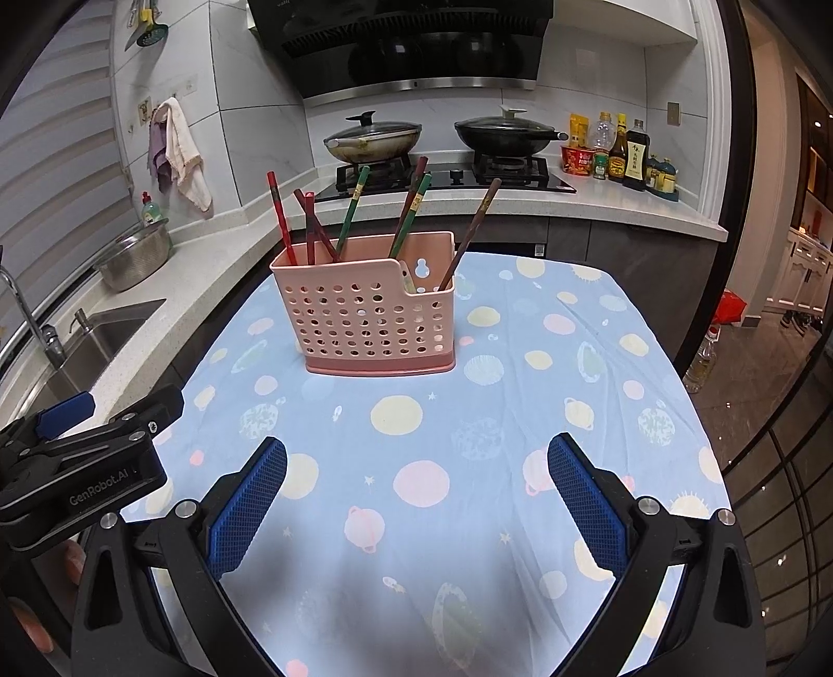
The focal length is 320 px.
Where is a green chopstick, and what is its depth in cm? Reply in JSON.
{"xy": [365, 170], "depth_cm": 29.6}
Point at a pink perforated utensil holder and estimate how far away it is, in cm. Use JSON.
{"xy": [357, 323], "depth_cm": 33.1}
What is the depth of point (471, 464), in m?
0.280
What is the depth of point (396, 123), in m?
0.851
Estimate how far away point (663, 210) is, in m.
0.676
